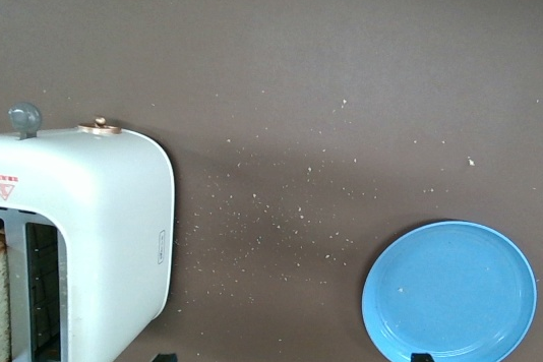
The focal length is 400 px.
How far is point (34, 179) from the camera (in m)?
0.29
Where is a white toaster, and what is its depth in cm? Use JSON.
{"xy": [77, 268], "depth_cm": 30.3}
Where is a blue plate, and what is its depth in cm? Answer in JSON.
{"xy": [449, 298], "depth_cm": 46.7}
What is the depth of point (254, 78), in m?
0.42
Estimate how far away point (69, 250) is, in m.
0.30
